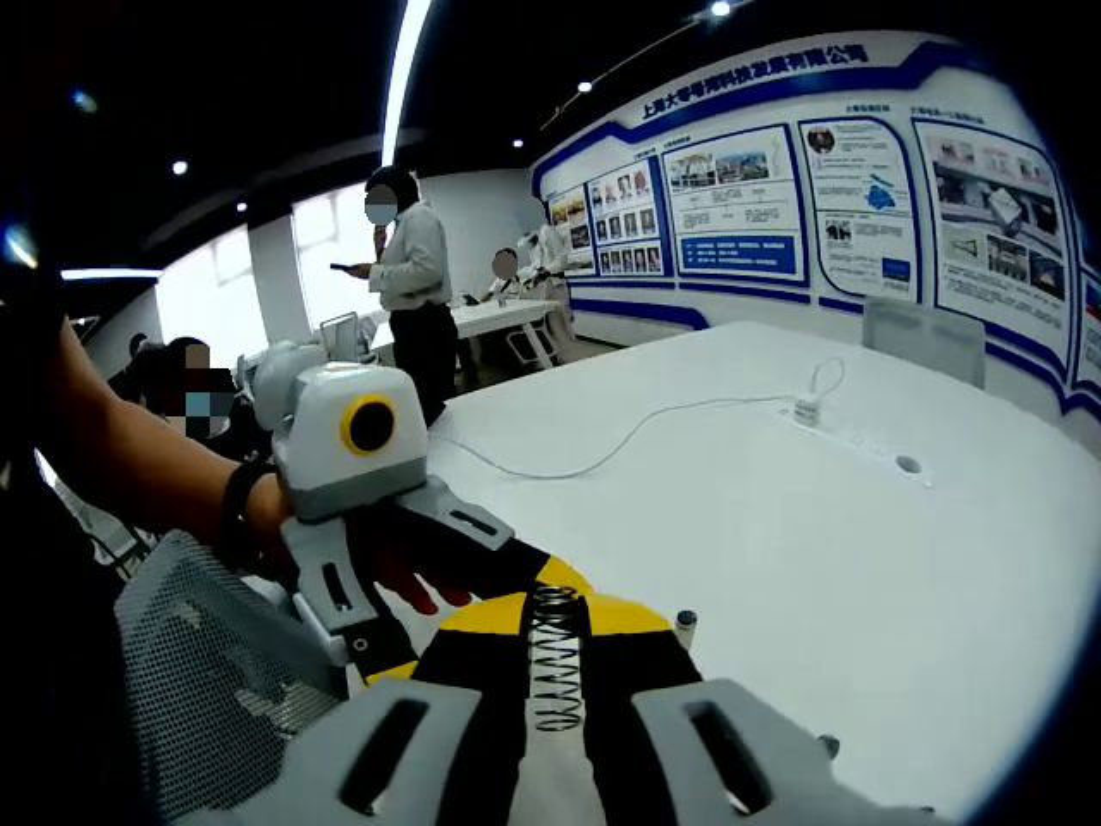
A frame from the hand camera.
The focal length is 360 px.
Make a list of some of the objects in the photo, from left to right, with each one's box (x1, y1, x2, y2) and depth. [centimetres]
1. gray mesh chair: [320, 311, 363, 363]; 241.1 cm
2. white table: [372, 299, 557, 370]; 204.7 cm
3. small metal cylinder: [674, 609, 698, 650]; 15.8 cm

